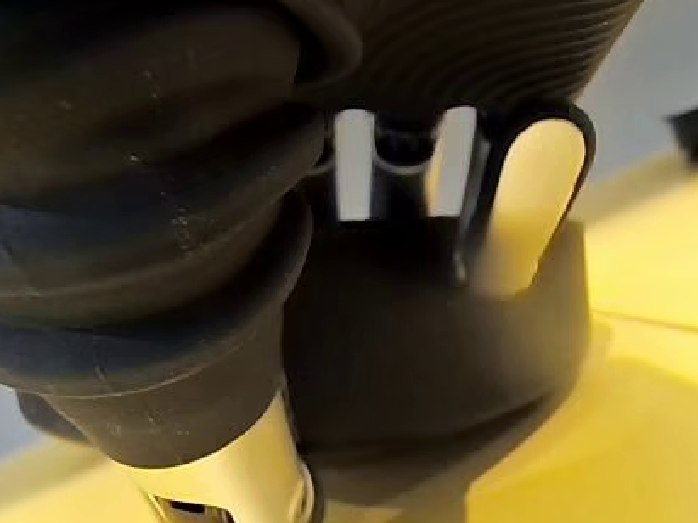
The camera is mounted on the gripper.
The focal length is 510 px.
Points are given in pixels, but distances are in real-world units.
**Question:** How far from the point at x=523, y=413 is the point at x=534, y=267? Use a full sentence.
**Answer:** In the real scene, the point at x=534, y=267 and the point at x=523, y=413 are separated by 65 millimetres, point to point.

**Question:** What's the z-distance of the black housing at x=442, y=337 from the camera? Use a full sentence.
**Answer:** The estimated depth of the black housing at x=442, y=337 from the camera is 132 millimetres.

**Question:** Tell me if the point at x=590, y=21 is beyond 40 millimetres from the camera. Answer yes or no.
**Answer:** Yes.

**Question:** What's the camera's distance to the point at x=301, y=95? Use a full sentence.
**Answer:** In camera coordinates, the point at x=301, y=95 has a depth of 82 millimetres.

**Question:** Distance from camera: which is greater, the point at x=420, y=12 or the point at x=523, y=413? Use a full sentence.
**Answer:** Between the point at x=420, y=12 and the point at x=523, y=413, the one lying at greater depth is the point at x=523, y=413.

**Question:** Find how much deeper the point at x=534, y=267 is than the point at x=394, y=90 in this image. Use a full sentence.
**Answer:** Depth-wise, the point at x=534, y=267 exceeds the point at x=394, y=90 by 35 millimetres.

